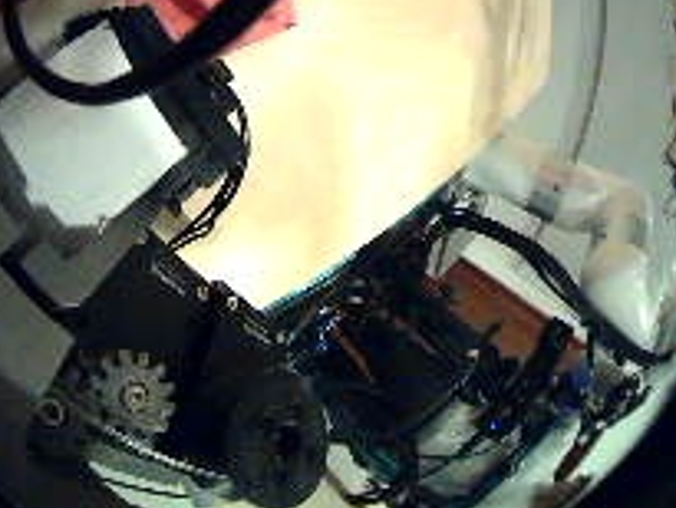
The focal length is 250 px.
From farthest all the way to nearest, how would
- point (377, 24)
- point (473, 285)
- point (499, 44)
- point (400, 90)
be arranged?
1. point (473, 285)
2. point (499, 44)
3. point (400, 90)
4. point (377, 24)

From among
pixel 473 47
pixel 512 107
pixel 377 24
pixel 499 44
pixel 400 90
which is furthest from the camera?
pixel 512 107

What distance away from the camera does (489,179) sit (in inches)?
13.19

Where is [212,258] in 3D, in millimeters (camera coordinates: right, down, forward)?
(-64, 6, 125)

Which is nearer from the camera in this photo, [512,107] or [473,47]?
[473,47]

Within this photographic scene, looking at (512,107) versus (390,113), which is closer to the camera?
(390,113)

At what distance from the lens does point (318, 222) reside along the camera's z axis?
0.515ft

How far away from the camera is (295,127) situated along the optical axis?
10.0 centimetres

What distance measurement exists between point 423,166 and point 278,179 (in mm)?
136

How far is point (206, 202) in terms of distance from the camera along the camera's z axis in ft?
0.327

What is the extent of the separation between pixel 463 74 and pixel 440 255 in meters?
1.136

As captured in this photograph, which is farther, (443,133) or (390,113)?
(443,133)

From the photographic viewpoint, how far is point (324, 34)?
0.250ft

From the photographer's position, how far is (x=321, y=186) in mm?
137

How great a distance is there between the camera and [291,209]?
0.135 meters

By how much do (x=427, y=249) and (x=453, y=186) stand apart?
133 millimetres

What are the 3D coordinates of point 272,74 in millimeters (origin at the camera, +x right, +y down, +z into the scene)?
(-25, -67, 76)

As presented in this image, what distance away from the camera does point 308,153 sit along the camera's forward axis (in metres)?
0.115

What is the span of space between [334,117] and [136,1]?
99 mm

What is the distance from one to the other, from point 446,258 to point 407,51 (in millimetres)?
1285

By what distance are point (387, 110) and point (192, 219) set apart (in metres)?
0.122

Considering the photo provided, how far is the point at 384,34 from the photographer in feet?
0.304

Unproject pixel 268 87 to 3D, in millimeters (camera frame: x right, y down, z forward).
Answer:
(-26, -63, 79)
